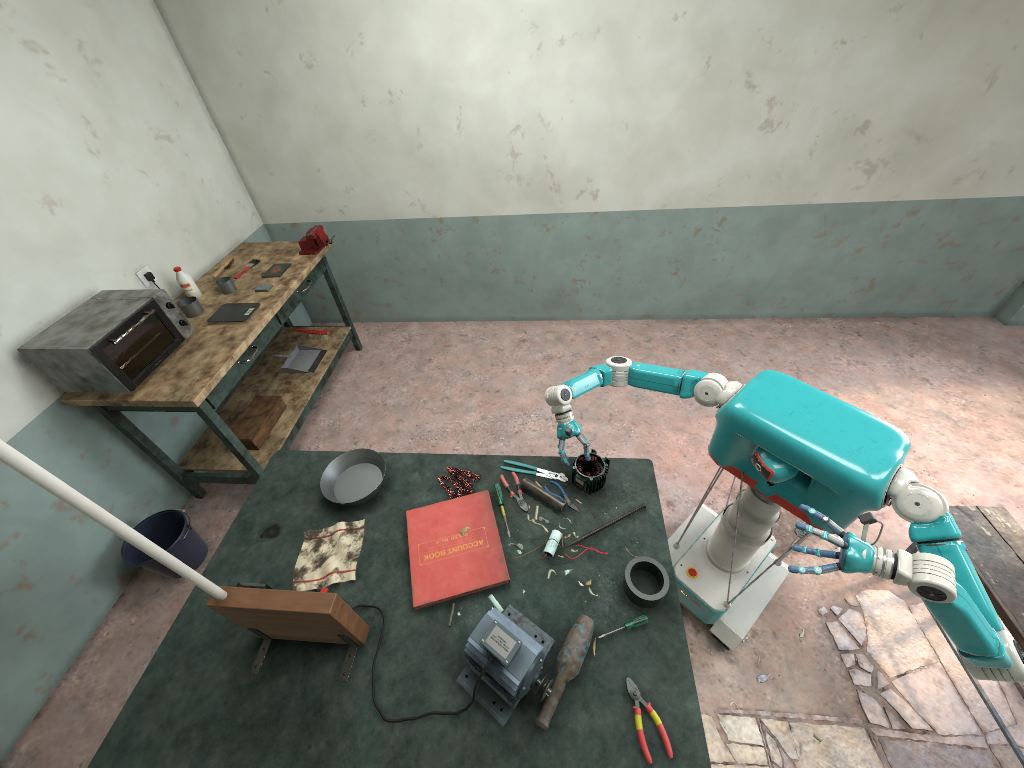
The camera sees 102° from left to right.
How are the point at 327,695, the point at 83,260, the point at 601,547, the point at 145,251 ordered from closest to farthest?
1. the point at 327,695
2. the point at 601,547
3. the point at 83,260
4. the point at 145,251

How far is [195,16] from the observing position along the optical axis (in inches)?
89.70

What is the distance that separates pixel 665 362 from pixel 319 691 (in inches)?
107.17

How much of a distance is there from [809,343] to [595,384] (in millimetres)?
2534

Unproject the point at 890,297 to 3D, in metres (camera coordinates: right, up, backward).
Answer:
(2.828, 0.646, -3.116)

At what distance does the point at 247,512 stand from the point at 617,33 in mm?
2808

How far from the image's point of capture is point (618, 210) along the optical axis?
9.274ft

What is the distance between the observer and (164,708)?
1028mm

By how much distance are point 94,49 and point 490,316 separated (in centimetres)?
257.2

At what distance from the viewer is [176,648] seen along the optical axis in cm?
112.2

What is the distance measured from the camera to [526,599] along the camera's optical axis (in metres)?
1.150

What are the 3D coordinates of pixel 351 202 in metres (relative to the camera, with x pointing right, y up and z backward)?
(-1.129, 1.276, -2.932)

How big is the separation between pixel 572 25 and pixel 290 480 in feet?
8.455

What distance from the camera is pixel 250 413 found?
97.01 inches

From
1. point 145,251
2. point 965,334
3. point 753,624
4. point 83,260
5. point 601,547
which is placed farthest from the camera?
point 965,334

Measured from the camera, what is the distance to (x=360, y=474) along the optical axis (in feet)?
4.872

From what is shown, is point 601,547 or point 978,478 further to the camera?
point 978,478

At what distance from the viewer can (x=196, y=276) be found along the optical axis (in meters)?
2.523

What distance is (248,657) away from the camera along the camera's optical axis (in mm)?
1095

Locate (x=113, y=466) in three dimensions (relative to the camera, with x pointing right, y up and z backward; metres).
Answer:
(-1.964, -0.407, -2.055)

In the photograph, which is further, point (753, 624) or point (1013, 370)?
point (1013, 370)

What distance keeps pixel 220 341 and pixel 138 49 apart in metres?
1.615

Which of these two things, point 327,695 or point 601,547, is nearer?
point 327,695
